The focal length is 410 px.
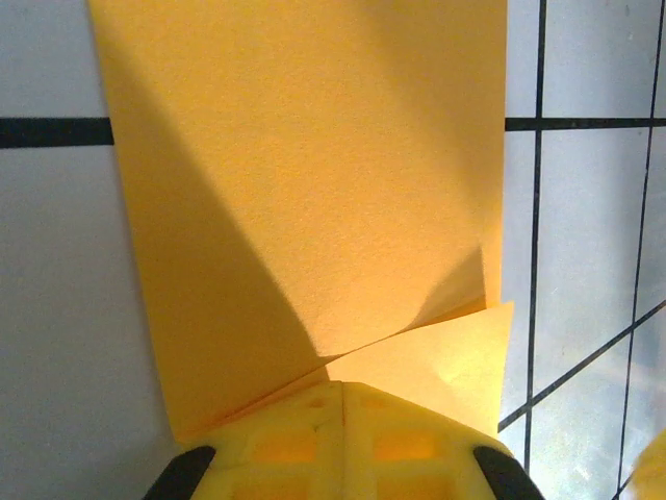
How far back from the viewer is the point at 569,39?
0.135 m

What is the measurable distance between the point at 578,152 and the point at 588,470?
0.507 feet

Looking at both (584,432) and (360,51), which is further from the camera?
(584,432)

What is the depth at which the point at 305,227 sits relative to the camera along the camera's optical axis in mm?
84

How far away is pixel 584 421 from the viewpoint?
186 mm

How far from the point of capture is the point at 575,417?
0.180 meters

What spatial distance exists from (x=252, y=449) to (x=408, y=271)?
55 millimetres

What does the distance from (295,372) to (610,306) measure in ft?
0.552

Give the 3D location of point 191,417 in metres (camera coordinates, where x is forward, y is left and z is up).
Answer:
(0.075, 0.025, -0.030)

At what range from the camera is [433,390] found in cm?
11.6

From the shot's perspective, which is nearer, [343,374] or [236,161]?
[236,161]

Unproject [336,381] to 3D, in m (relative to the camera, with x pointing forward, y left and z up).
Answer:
(0.089, -0.001, -0.028)

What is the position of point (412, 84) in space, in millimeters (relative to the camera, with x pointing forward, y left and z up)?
(96, -19, 39)

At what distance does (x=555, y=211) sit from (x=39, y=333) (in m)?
0.151

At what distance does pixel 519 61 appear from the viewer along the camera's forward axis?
120 mm

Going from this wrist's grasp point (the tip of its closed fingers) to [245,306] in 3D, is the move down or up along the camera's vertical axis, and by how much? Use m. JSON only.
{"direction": "up", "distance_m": 0.024}

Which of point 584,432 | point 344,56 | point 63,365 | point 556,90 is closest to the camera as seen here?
point 63,365

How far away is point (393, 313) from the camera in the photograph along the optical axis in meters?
0.102

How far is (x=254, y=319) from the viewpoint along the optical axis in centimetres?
8.0

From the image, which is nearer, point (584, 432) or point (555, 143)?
point (555, 143)

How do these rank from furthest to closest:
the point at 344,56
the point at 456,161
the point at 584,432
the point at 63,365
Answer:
the point at 584,432
the point at 456,161
the point at 344,56
the point at 63,365

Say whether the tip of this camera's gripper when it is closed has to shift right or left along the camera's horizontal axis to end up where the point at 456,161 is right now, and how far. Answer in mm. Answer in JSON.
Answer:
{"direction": "right", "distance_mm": 32}

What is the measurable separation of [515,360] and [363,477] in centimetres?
10.4

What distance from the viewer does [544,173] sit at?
13.7 centimetres

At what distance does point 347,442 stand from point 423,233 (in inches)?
2.23

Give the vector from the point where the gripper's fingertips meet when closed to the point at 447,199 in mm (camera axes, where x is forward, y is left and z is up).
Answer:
(15, -29, 48)

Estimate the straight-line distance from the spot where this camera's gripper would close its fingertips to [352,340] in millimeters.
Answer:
14
